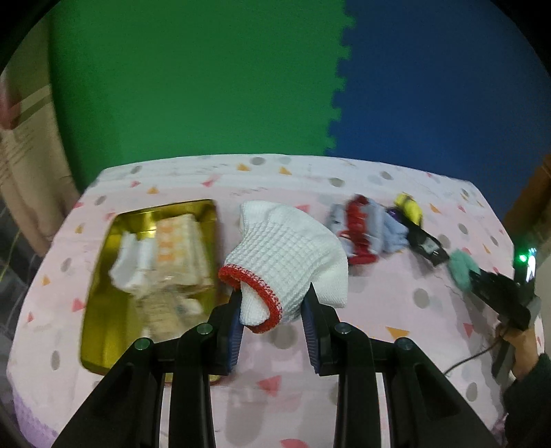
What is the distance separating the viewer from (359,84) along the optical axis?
1.106 feet

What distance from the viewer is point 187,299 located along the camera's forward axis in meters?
0.21

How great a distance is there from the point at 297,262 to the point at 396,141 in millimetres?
486

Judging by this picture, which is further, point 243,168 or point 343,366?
point 243,168

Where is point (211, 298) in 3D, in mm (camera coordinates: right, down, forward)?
(-75, 78, 238)

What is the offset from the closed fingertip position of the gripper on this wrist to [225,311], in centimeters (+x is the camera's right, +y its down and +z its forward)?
(-2.2, 0.1, -4.0)

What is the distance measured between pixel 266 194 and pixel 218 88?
0.828ft

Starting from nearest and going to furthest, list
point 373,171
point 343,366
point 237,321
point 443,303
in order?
point 343,366 < point 237,321 < point 443,303 < point 373,171

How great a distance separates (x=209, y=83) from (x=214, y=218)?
0.31 metres

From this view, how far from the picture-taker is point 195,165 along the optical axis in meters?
0.43

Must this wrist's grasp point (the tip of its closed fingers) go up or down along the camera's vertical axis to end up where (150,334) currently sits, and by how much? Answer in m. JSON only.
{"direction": "down", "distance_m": 0.066}

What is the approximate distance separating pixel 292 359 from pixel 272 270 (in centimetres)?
14.6

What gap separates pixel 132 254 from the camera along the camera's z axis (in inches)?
9.29

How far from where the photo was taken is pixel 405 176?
43.3cm

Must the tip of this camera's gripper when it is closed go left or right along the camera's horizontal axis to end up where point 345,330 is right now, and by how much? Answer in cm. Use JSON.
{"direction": "right", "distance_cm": 2.9}

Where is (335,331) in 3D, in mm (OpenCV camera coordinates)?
(24, 39, 77)

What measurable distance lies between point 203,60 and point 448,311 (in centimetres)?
62.1

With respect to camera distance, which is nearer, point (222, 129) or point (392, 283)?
point (392, 283)

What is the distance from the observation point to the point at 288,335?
215mm

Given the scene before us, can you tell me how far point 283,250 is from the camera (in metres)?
0.12

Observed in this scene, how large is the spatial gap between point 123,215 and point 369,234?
0.36m

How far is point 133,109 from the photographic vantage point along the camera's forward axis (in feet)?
1.18

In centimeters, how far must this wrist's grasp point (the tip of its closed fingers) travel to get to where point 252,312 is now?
3.3

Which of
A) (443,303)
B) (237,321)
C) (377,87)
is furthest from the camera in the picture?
(377,87)

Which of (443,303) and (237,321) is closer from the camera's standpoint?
(237,321)

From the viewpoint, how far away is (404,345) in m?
0.06

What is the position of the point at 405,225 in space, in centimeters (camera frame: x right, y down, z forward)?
(21.1, -1.3, 29.6)
